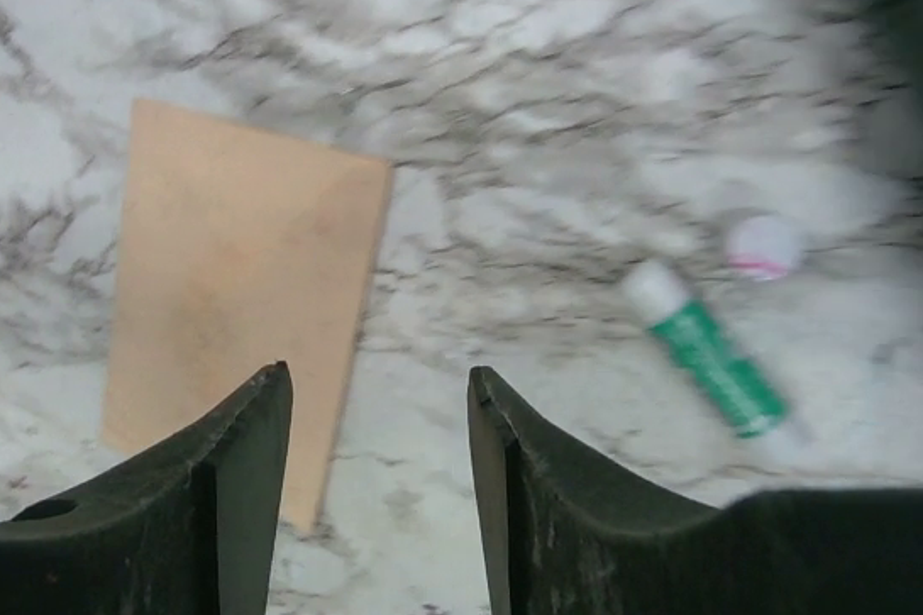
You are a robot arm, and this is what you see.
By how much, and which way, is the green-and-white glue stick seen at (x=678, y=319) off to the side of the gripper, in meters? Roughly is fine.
0.09 m to the right
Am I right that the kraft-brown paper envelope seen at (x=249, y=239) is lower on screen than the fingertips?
No
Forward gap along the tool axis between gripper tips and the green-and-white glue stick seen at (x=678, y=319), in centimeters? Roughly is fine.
5 cm
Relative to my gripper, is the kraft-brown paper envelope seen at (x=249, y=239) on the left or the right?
Left
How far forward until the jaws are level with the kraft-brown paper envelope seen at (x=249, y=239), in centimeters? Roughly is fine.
11 cm
